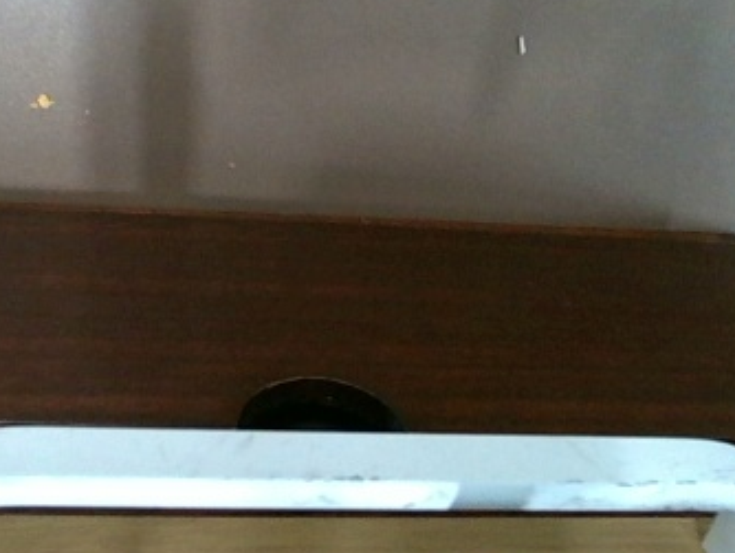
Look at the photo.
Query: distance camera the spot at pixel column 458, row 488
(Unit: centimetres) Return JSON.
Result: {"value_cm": 15.1}
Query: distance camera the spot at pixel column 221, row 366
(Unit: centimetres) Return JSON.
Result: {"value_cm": 21.5}
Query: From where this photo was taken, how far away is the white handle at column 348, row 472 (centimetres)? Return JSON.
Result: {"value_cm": 14.8}
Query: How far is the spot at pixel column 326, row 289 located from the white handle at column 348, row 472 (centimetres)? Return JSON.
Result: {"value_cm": 11.2}
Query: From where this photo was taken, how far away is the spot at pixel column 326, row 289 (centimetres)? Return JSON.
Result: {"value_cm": 25.5}
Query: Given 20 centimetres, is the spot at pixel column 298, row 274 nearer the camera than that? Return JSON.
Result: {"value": false}
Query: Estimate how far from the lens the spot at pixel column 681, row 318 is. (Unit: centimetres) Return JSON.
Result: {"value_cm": 27.2}
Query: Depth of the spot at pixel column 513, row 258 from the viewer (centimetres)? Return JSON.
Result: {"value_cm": 28.9}
